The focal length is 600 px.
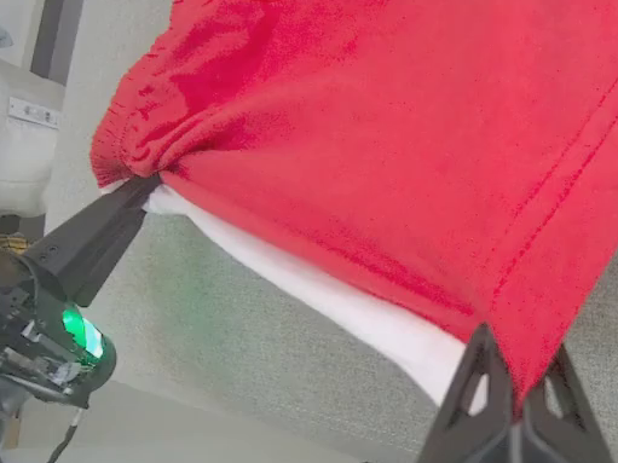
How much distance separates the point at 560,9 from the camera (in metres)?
0.18

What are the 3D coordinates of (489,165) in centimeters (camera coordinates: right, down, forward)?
(5.4, -2.1, 17.7)

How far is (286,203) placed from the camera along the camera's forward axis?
0.24 meters

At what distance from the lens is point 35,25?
2.08m

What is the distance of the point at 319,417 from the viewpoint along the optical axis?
0.949 ft

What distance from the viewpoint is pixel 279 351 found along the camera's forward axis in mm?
320

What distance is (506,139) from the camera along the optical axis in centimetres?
17.5

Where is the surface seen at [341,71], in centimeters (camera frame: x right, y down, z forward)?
(1.5, -6.7, 26.5)

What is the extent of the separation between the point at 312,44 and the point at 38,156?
1455 millimetres

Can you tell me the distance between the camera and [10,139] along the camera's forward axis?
1.57m

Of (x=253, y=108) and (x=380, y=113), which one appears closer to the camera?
(x=380, y=113)

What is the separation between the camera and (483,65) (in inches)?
7.76

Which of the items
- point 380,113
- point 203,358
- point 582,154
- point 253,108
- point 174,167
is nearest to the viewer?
point 582,154

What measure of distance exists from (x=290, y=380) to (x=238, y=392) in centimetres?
5.0

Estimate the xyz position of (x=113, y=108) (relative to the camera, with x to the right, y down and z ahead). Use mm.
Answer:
(-94, -61, 350)

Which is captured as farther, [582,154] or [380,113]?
[380,113]

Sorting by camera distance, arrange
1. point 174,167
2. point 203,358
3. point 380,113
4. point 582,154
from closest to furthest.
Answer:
point 582,154 → point 380,113 → point 174,167 → point 203,358

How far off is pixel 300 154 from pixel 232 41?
3.53 inches

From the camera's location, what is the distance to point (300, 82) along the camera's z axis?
28.1 cm

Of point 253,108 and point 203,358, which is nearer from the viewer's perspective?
point 253,108

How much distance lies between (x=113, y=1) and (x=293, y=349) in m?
0.39

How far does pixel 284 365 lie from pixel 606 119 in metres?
0.22

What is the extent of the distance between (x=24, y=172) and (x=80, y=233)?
1379 mm
